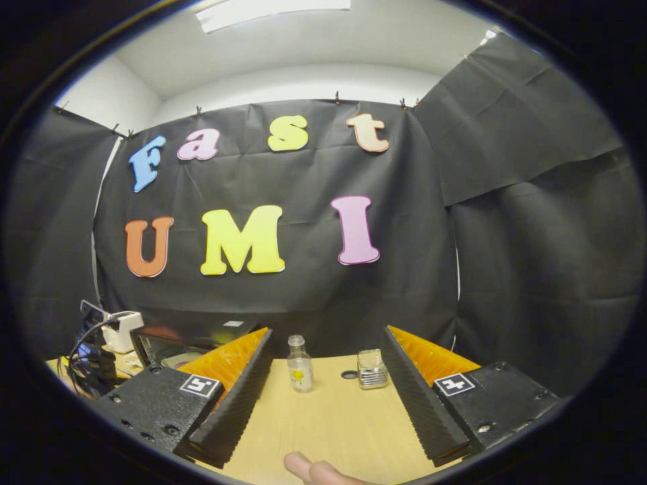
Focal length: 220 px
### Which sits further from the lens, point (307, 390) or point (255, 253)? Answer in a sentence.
Point (255, 253) sits farther back.

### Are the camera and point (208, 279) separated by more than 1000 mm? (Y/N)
N

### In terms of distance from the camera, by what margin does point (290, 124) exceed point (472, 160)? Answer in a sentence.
Point (290, 124) is 278 mm farther back.

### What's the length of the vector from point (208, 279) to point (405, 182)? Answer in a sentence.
I'd say 984 mm.

